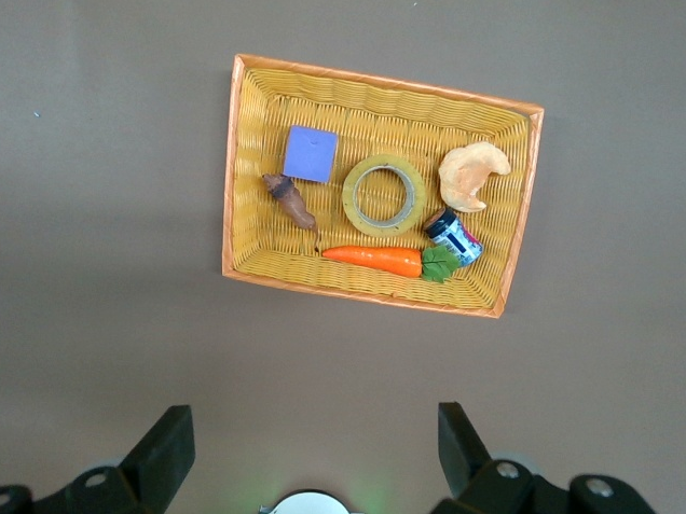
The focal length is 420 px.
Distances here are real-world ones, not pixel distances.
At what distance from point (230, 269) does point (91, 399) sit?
347 millimetres

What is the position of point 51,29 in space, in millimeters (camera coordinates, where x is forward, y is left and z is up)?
(557, 391, 305)

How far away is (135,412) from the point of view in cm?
67.1

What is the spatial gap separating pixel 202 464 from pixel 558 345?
61.2 centimetres

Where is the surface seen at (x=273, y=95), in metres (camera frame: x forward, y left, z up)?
(0.559, 0.093, 0.217)

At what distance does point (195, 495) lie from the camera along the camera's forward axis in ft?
2.307

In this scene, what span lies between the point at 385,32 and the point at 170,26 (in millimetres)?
288

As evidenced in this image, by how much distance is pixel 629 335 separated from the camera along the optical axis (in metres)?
0.650

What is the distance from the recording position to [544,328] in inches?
25.48

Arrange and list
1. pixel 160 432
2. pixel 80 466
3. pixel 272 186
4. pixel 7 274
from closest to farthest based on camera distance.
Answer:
pixel 160 432, pixel 272 186, pixel 7 274, pixel 80 466

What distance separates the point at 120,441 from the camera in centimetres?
68.1

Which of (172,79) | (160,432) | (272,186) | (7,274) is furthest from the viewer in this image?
(7,274)

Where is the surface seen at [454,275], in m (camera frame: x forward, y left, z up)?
(0.622, -0.166, -0.027)

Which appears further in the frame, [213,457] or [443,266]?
[213,457]

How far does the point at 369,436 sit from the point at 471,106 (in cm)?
52.6

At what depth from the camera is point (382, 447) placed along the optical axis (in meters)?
0.688

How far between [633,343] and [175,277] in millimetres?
721

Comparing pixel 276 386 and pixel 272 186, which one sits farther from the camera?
pixel 276 386

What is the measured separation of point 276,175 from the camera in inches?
21.03

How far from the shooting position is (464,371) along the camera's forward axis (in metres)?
0.661

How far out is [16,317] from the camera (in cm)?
63.7

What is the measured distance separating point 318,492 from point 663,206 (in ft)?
2.321

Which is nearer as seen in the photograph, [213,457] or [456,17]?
[456,17]
